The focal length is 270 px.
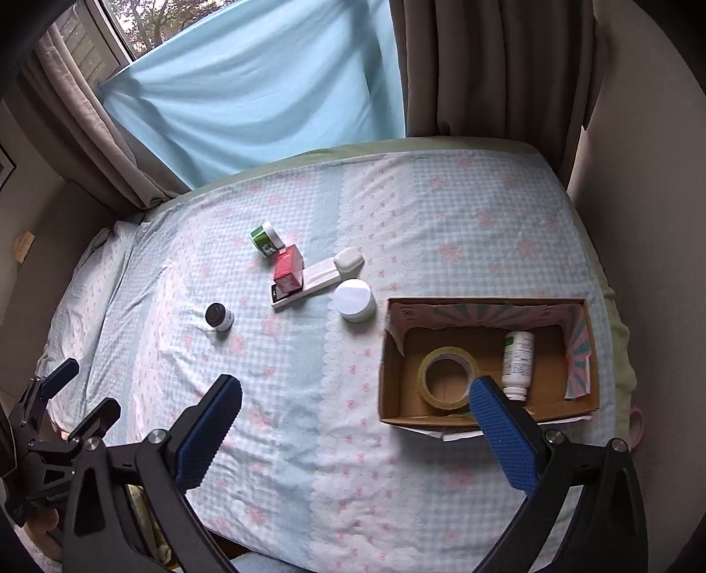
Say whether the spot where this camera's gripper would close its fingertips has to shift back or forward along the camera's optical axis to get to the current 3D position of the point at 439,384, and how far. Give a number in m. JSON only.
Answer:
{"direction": "forward", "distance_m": 0.279}

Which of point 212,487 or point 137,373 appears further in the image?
point 137,373

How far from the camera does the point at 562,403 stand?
1.011ft

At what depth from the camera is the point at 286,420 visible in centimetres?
44.2

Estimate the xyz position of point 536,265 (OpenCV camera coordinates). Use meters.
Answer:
(0.360, -0.071, 0.440)

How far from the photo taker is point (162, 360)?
0.566 m

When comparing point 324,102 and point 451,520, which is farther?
point 324,102

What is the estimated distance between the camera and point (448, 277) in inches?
18.92

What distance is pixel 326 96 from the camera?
761mm

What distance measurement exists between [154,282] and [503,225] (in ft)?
3.264

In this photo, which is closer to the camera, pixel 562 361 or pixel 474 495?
pixel 474 495

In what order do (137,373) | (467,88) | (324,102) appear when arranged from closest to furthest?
(467,88), (137,373), (324,102)

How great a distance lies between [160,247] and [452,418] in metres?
1.007

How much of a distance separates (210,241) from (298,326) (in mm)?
420

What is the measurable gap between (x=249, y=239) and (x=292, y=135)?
563 mm

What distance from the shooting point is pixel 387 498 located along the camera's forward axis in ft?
1.126

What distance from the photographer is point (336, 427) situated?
0.419m

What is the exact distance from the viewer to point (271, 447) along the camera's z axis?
42.3cm

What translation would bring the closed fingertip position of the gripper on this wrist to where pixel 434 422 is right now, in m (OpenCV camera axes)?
(0.101, 0.115, 0.174)

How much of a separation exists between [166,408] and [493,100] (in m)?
1.213

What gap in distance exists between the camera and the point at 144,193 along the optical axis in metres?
0.854

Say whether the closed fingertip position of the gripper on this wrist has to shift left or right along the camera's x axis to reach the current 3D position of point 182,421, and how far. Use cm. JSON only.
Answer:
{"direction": "left", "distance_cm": 6.1}

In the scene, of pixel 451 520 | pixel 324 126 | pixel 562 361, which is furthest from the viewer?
pixel 324 126

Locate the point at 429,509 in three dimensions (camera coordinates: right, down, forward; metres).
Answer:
(0.119, 0.323, 0.317)

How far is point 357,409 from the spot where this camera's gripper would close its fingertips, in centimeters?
33.0

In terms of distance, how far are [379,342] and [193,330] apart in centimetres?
45.2

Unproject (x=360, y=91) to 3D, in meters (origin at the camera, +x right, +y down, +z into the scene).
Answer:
(0.026, -0.740, 0.740)
